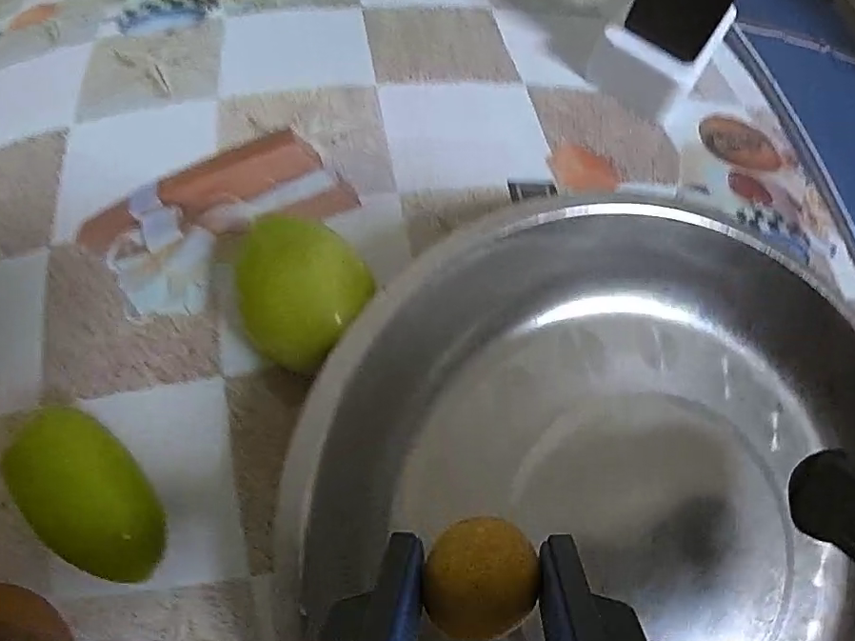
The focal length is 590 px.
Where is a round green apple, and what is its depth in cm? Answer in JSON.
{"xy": [302, 282], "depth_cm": 14.6}
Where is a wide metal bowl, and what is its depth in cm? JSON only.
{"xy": [625, 376], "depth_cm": 19.5}
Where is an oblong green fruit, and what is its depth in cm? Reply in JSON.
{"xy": [80, 489], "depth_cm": 12.0}
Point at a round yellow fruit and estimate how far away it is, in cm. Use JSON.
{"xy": [482, 566], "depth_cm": 11.1}
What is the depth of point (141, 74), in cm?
19.5
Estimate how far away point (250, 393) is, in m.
0.168
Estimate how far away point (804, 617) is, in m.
0.181
